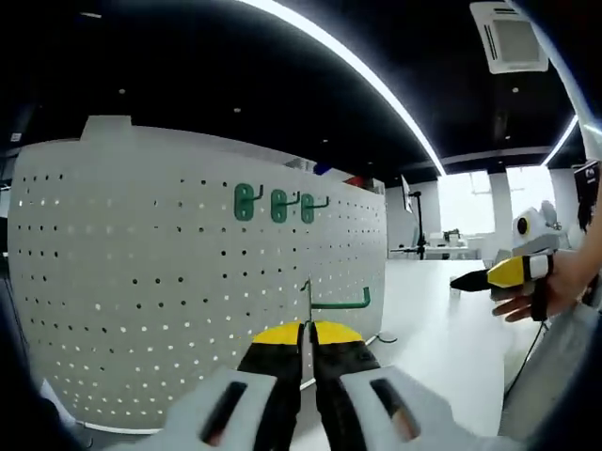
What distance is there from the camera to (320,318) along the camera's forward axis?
0.31 meters

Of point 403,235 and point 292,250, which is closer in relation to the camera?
point 292,250

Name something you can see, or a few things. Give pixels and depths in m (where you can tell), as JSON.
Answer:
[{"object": "green hook", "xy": [337, 305]}, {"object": "white pegboard", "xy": [140, 282], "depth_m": 0.142}]

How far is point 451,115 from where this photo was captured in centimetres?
224.0

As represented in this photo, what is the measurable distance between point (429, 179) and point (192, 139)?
5.69m

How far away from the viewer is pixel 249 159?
0.758ft

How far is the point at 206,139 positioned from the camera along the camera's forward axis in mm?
2441

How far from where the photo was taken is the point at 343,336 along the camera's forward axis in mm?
81

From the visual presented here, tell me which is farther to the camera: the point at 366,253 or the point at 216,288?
the point at 366,253

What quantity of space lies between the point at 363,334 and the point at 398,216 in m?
5.22

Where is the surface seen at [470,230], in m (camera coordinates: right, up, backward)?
(4.292, -0.030, -3.788)

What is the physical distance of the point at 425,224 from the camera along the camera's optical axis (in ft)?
15.57

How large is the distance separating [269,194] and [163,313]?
192 millimetres

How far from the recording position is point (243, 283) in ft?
0.72

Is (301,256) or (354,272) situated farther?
(354,272)

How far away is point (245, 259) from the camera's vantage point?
224 mm

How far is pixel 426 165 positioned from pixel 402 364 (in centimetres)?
507.9

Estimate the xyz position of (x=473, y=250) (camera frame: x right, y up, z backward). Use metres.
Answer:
(3.088, -0.381, -2.628)
